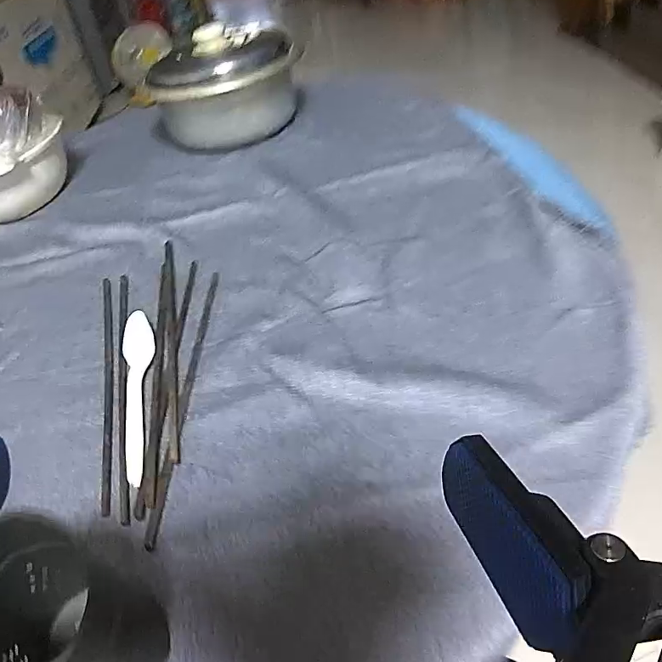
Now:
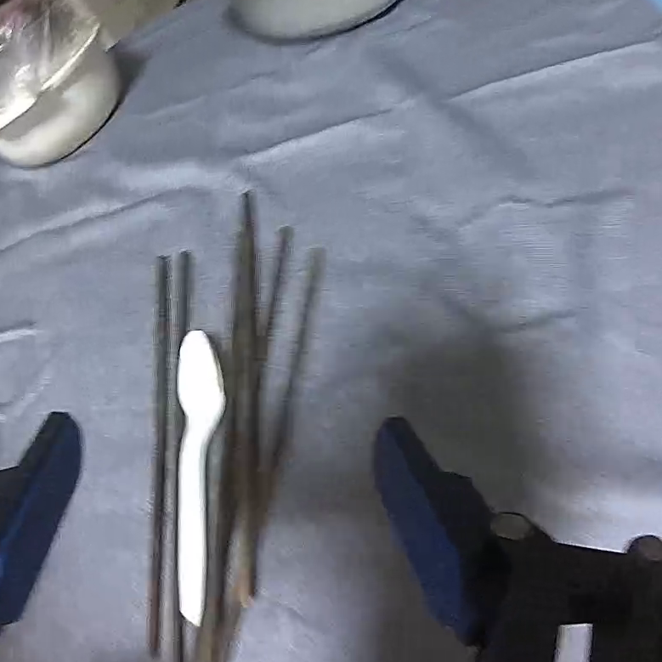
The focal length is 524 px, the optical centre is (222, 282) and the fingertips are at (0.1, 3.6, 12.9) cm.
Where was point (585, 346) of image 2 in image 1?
[385, 313]
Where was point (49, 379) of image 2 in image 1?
[16, 357]
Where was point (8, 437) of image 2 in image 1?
out of view
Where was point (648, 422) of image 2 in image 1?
[429, 348]
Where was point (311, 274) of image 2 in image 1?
[211, 286]
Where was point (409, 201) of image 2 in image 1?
[276, 247]
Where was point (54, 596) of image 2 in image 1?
[26, 488]
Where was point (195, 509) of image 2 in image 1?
[136, 416]
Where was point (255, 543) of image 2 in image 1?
[179, 432]
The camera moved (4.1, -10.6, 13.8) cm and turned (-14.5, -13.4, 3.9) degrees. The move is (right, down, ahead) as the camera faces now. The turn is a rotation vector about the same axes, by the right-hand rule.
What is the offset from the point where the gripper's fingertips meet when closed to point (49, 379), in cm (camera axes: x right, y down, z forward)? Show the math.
In image 1: (16, 357)
Lens distortion: large, but it mostly cancels out here
Corrected for the turn = (16, 357) rotated by (14.5, 13.4, -3.9) degrees = (150, 232)
Shift in y = 232 - 379 = -147 px
Pixels from centre = 232 - 282 = -50 px
Depth = (focal length * move down - pixels from centre * move ahead) / shift = (524 * (-10.6) - (-50) * 13.8) / (-147) = (-5554.4 - (-690)) / (-147) = -4864.4 / (-147) = 33.1 cm
Right of the camera: about -11.5 cm
Down from the camera: about 6.5 cm
From the fingertips = (right, down, depth) - fingertips = (-11.5, 6.5, 33.1) - (0.1, 3.6, 12.9) = (-11.6, 2.9, 20.2) cm
If I closed now, would that point be between the fingertips? no
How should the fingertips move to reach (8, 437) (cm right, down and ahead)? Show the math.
In image 1: out of view, so can't triangulate
Depth by eye: about 31.9 cm
Right of the camera: about -14.4 cm
Down from the camera: about 10.4 cm
From the fingertips = (right, down, depth) - fingertips = (-14.4, 10.4, 31.9) - (0.1, 3.6, 12.9) = (-14.5, 6.8, 19.0) cm
If I closed now, would that point be between the fingertips? no
